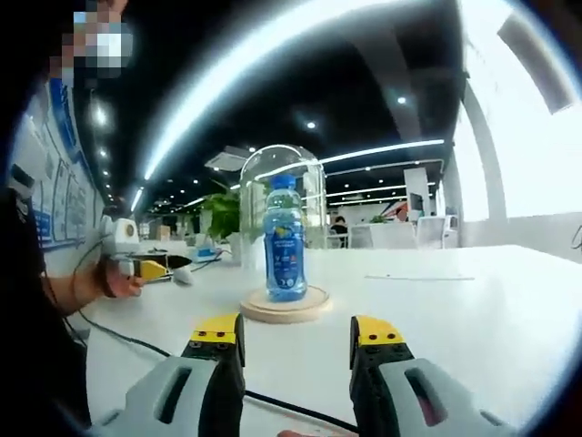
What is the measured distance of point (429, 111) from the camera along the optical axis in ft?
7.48

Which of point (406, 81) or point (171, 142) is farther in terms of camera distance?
point (171, 142)

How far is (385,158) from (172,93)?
4.59 m

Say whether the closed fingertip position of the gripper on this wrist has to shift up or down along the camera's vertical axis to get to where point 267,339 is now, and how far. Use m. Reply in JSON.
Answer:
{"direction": "down", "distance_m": 0.081}

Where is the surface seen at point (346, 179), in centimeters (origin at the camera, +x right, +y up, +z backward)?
(133.9, 126.0, -518.4)

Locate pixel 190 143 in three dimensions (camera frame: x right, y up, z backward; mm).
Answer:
(-2205, 1659, -3227)

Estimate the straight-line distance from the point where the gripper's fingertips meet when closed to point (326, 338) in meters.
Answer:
0.11

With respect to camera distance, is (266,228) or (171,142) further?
(171,142)

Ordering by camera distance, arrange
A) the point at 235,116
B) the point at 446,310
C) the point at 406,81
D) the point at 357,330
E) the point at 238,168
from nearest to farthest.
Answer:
the point at 357,330 < the point at 446,310 < the point at 406,81 < the point at 235,116 < the point at 238,168

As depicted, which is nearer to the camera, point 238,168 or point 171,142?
point 171,142

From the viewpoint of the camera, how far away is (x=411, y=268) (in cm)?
52.0

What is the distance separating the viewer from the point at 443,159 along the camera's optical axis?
12.500 ft

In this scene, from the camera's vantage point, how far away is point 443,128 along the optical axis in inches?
103.28

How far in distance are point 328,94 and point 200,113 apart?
2.05 metres

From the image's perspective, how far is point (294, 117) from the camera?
287.9 centimetres

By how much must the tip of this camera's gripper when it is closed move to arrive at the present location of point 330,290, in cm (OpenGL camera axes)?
(5.6, -8.4, -26.1)

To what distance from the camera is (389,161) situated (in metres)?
4.33

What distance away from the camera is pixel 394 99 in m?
2.22

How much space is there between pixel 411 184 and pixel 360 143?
210.0cm

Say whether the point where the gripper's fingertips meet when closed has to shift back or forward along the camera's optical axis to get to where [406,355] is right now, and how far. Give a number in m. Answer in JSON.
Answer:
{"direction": "back", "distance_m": 0.070}

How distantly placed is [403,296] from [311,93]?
2.85 metres

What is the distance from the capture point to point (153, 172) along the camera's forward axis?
12.647 ft

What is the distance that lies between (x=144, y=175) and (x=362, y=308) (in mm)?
5749

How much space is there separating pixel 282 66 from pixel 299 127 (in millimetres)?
1398

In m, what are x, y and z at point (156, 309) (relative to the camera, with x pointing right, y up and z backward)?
(-0.243, -0.145, -0.240)

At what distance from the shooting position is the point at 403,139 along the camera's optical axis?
10.666ft

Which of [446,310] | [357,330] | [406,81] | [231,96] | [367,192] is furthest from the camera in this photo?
[367,192]
